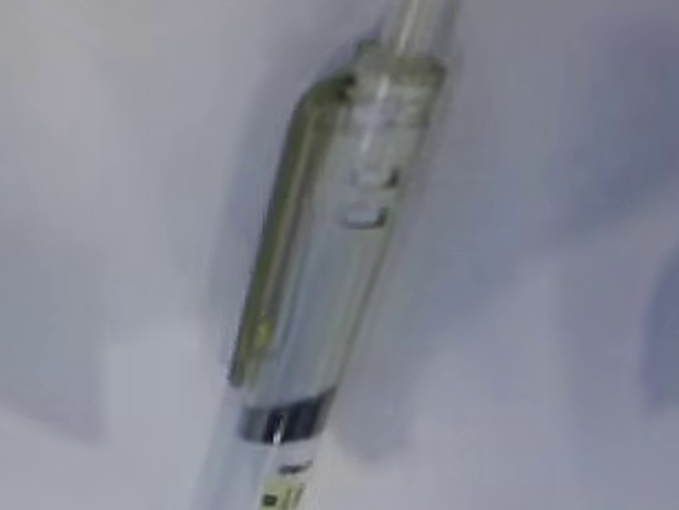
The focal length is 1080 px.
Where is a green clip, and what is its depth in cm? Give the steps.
Position in the image: (285, 224)
Edge pixels: (240, 384), (327, 81)
Apparent span = √((327 − 240)² + (384 − 81)²) = 315 px
Physical span ≈ 4.1 cm
Distance from the camera = focal length × physical span / apparent span = 1080 × 4.1 / 315 = 14.1 cm
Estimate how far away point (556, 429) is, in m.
0.150
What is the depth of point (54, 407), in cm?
15.8
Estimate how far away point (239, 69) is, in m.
0.131
